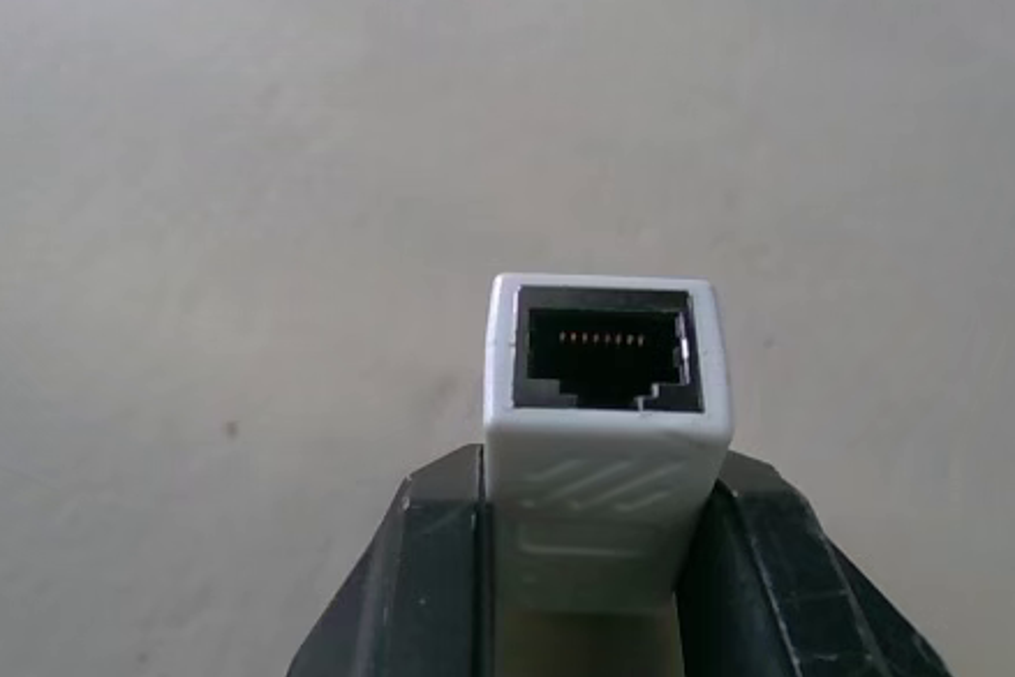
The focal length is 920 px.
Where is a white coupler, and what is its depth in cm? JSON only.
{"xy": [602, 447], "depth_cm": 7.8}
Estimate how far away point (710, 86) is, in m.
0.152
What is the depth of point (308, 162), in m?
0.140
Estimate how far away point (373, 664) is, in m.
0.064
